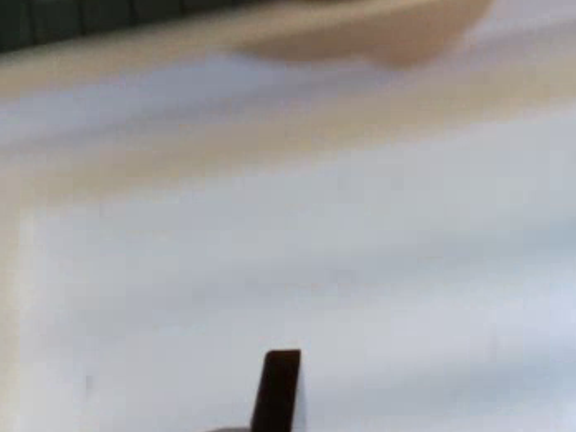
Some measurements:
Depth estimate for point (489,2), please.
A: 463mm
B: 55mm
C: 227mm
D: 111mm
A
How far off is point (148,259) from whoever took this picture?
A: 282mm
B: 470mm
B
Point (398,406) — depth?
A: 257mm
B: 432mm
B
Camera-to-point (222,105) range?
A: 292mm
B: 108mm
C: 178mm
D: 480mm
D
How far into the scene is point (434,42), counting from the camera?
A: 465mm
B: 757mm
C: 1232mm
A
I'm wondering how far point (434,42) is from point (489,2).
A: 49mm
B: 31mm
B
the depth at point (305,308)?
A: 147mm
B: 257mm
C: 450mm
D: 84mm
C
i need the depth for point (270,30)
A: 481mm
B: 251mm
C: 68mm
D: 131mm
A
